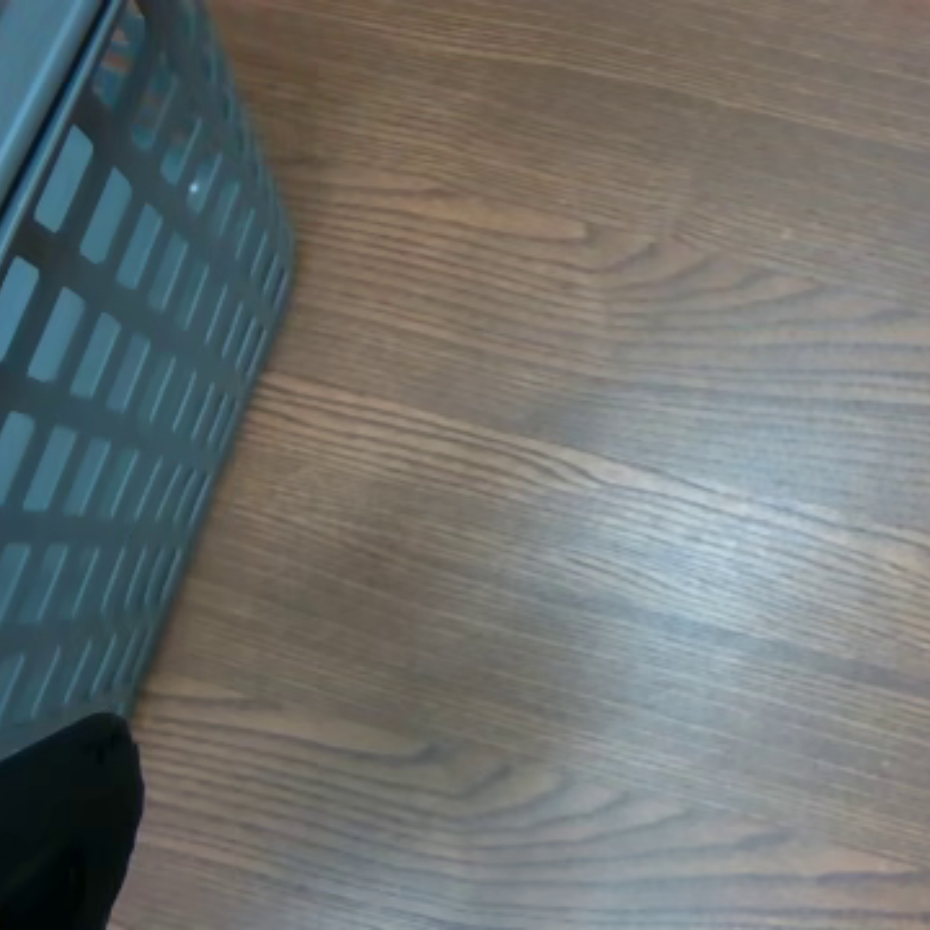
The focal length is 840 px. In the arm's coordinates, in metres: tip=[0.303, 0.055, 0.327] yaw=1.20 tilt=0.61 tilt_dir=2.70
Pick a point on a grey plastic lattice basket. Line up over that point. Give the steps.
Grey plastic lattice basket: pixel (16, 233)
Spot straight below the gripper: (536, 634)
Offset right in the picture: about -0.121 m
Offset up in the picture: about 0.100 m
Picture right, in the arm's axes = (cos(yaw), sin(yaw)) = (cos(1.20), sin(1.20)) = (0.362, 0.932)
Picture up, in the arm's axes = (-sin(yaw), cos(yaw)) = (-0.932, 0.362)
Move = offset right * picture right + offset up * picture up = -0.121 * (0.362, 0.932) + 0.100 * (-0.932, 0.362) = (-0.137, -0.077) m
Target = tip + move = (0.303, 0.055) + (-0.137, -0.077) = (0.166, -0.022) m
Length of the move = sqrt((-0.137)^2 + (-0.077)^2) = 0.157 m
Lined up to begin with (within 0.02 m)? 0.157 >= 0.02, so no
